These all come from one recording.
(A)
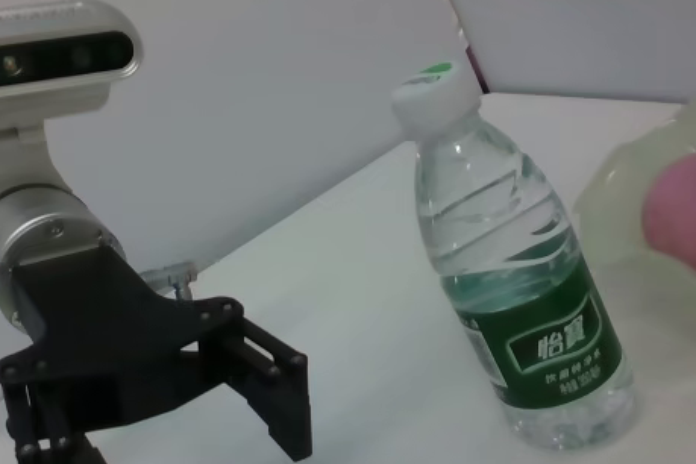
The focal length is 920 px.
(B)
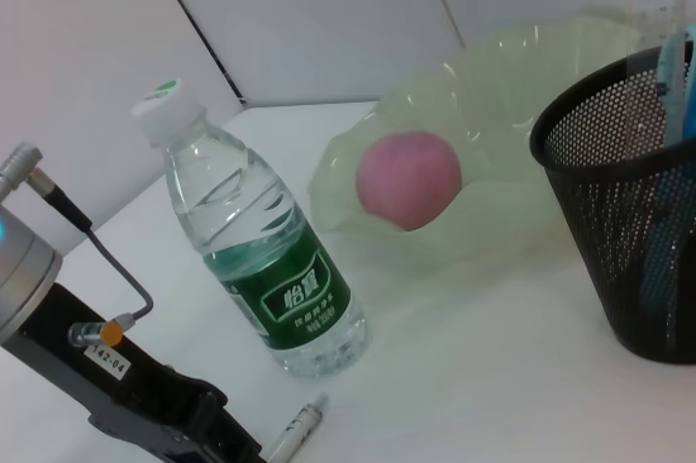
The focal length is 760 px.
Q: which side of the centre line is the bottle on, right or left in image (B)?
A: Left
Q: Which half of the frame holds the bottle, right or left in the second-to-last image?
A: Right
